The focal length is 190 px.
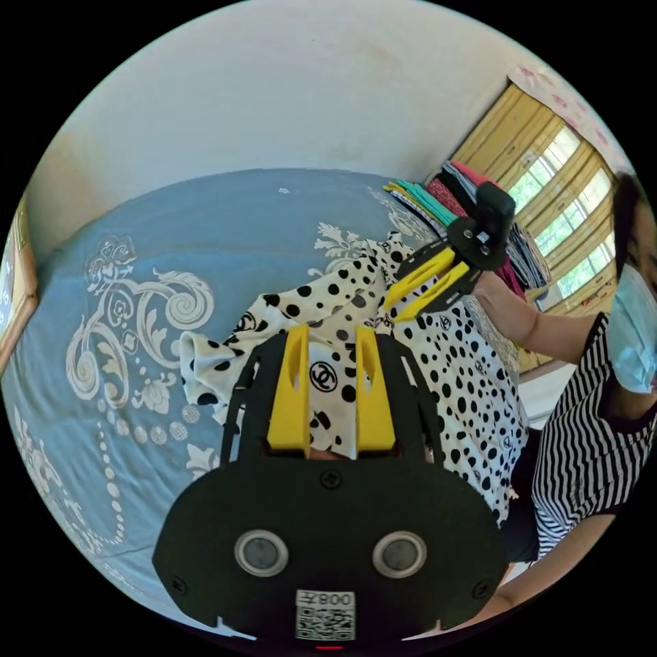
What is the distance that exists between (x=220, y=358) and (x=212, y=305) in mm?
83

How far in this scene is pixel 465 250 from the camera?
0.560ft

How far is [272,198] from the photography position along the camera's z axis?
0.281 metres

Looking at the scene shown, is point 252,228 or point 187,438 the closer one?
point 187,438

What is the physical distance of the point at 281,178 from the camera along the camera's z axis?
32.2 cm

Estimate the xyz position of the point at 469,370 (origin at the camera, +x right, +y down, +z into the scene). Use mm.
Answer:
(246, 65, 288)

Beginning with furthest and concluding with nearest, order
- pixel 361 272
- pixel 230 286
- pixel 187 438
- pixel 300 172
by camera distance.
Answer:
pixel 300 172 → pixel 361 272 → pixel 230 286 → pixel 187 438

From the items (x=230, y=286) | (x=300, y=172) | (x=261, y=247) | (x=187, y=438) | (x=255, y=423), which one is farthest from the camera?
(x=300, y=172)

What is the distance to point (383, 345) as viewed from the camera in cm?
10.2

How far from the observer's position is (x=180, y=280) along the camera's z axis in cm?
16.9

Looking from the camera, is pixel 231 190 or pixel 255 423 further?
pixel 231 190

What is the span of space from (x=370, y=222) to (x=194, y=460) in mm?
473

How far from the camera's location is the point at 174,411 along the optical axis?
12.4 centimetres

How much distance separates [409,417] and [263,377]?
6.6cm

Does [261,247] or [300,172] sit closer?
[261,247]

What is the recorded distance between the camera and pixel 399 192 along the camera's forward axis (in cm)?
51.1

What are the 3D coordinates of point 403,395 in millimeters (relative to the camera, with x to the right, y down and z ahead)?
(31, 26, 77)

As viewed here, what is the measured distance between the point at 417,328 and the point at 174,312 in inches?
12.17

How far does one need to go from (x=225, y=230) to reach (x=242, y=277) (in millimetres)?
90

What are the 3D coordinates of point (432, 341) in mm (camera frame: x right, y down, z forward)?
(155, 11, 272)

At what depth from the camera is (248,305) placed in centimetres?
19.1

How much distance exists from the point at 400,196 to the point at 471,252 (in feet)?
1.664

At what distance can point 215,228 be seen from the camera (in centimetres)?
21.3
